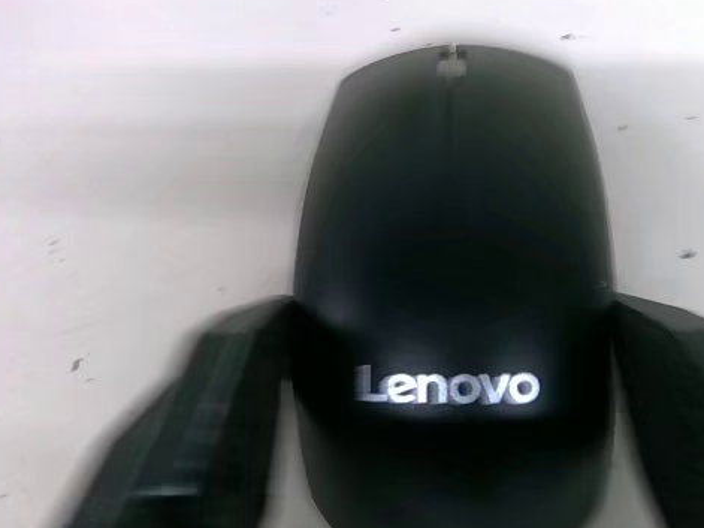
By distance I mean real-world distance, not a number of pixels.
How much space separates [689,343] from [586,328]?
0.062 feet

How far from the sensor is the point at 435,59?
0.400 feet

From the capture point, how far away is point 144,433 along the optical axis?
0.214 feet

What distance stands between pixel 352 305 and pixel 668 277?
0.058 m

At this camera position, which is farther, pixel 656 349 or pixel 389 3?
pixel 389 3

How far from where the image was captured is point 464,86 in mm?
115

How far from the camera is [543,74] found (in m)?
0.124

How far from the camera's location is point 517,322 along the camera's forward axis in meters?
0.087

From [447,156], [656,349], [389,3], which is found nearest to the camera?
[656,349]

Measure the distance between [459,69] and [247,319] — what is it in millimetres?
67

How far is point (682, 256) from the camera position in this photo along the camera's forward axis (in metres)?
0.105

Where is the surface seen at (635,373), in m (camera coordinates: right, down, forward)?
(0.043, 0.017, 0.087)

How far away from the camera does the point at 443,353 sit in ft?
0.283

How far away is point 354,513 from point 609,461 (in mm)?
42

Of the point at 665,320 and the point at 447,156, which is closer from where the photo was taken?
the point at 665,320

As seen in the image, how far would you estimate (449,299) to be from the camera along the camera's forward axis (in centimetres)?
8.9

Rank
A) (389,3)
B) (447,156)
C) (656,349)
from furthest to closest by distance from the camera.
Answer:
1. (389,3)
2. (447,156)
3. (656,349)

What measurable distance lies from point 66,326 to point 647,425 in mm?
108

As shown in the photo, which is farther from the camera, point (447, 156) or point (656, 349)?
point (447, 156)

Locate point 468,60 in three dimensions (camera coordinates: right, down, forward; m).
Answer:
(0.024, -0.042, 0.121)

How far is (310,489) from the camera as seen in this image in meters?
0.094

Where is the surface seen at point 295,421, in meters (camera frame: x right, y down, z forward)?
(-0.010, 0.027, 0.101)

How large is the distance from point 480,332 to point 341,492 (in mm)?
33
